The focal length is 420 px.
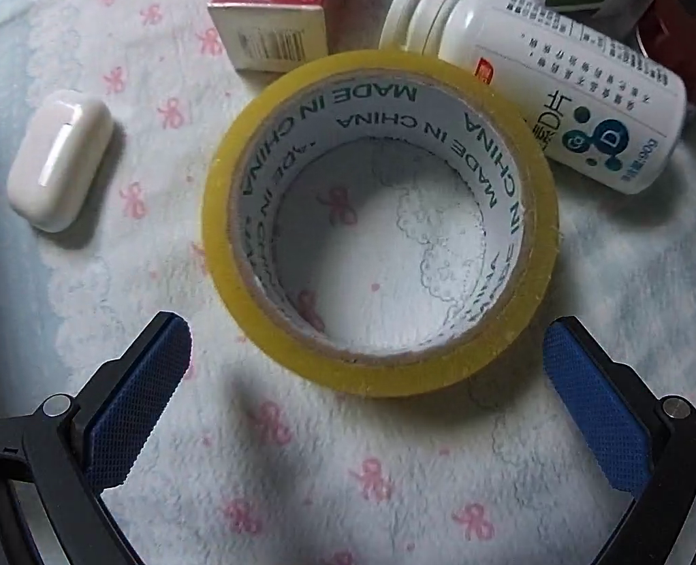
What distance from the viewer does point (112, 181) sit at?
0.122 metres

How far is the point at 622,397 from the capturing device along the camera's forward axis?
7.0 cm

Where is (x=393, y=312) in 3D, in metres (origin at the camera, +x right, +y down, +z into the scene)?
(0.012, 0.008, 0.115)

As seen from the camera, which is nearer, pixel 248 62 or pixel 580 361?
pixel 580 361

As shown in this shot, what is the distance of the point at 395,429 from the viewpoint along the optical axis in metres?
0.110

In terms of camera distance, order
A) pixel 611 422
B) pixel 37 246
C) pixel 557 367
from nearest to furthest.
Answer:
pixel 611 422, pixel 557 367, pixel 37 246

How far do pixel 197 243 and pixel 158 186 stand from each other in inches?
0.93

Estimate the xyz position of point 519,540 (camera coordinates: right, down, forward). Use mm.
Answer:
(49, 82, 103)

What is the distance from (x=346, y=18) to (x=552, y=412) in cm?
14.5

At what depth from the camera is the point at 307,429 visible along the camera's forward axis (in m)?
0.111

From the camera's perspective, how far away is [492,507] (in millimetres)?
104

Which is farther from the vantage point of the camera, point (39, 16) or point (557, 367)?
point (39, 16)

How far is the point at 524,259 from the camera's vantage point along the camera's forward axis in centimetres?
9.7

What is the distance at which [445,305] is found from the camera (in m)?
0.115

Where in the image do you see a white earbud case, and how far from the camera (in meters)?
[57,160], 0.114 meters

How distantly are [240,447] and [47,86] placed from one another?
6.13 inches

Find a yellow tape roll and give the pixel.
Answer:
(383, 224)

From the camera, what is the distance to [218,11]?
10.5cm

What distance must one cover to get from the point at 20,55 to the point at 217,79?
4.53 inches

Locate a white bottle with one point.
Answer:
[560, 82]
